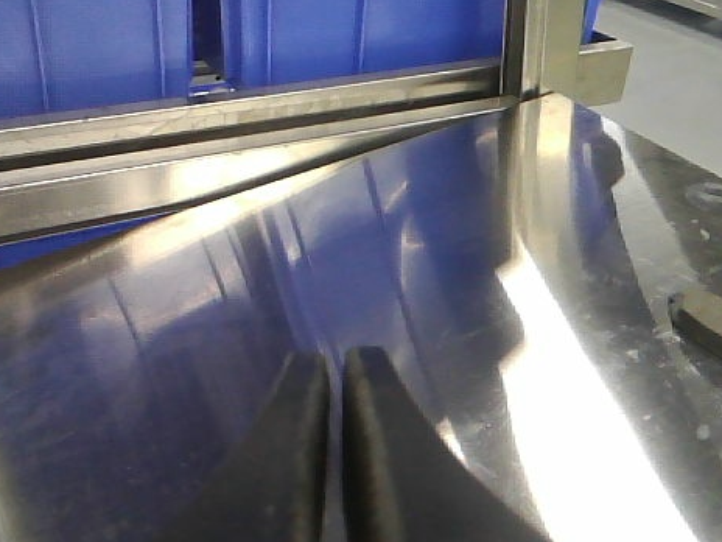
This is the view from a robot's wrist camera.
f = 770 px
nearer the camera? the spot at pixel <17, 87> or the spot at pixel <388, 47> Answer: The spot at pixel <17, 87>
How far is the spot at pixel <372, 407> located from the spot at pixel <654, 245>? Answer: 509 millimetres
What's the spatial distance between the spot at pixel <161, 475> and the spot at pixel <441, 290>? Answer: 220 millimetres
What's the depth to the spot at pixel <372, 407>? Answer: 97 millimetres
